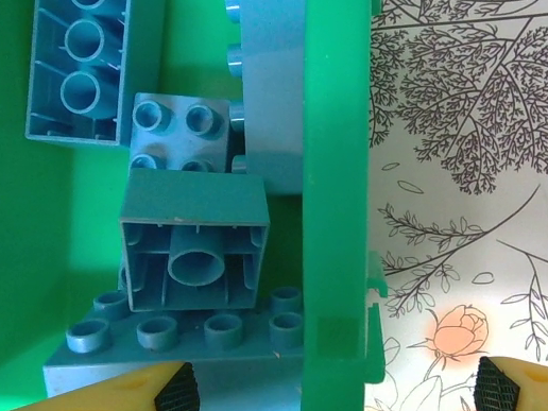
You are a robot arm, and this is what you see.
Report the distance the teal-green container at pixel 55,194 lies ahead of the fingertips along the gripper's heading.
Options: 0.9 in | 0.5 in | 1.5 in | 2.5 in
2.5 in
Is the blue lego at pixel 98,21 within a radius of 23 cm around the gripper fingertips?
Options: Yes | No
Yes
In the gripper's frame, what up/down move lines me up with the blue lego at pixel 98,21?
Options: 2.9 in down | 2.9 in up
2.9 in up
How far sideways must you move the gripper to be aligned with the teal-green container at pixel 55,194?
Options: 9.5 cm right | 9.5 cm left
9.5 cm left
